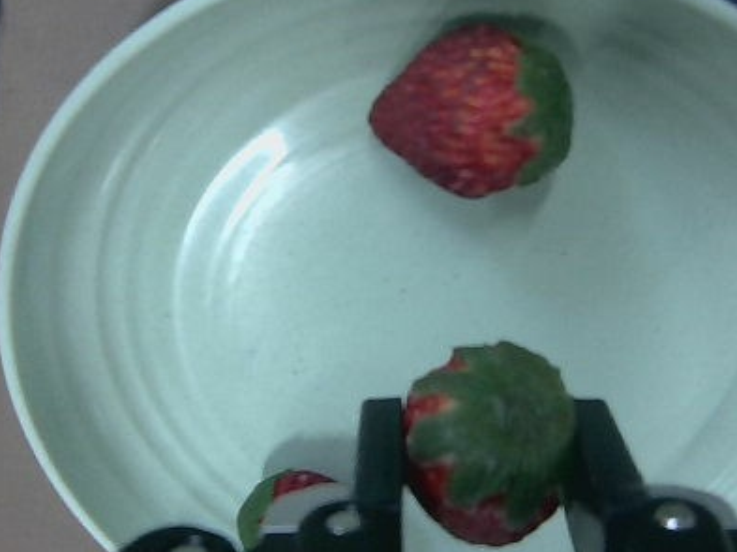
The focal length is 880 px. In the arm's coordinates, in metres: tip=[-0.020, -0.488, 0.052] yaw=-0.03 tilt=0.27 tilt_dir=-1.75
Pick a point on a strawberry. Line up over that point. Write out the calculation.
Strawberry: at (490, 444)
Spot straight below the gripper: (487, 450)
Error right in the picture ≈ 0.000 m
Error up in the picture ≈ 0.021 m
Picture right, in the arm's axes = (cos(yaw), sin(yaw)) = (cos(-0.03), sin(-0.03)) = (1.000, -0.030)
Picture up, in the arm's axes = (-sin(yaw), cos(yaw)) = (0.030, 1.000)
Move = error right * picture right + error up * picture up = 0.000 * (1.000, -0.030) + 0.021 * (0.030, 1.000) = (0.001, 0.021) m
Goal = tip + move = (-0.020, -0.488) + (0.001, 0.021) = (-0.019, -0.467) m
Length of the move = sqrt(0.001^2 + 0.021^2) = 0.021 m
Lined up already (within 0.02 m)? 0.021 >= 0.02, so no
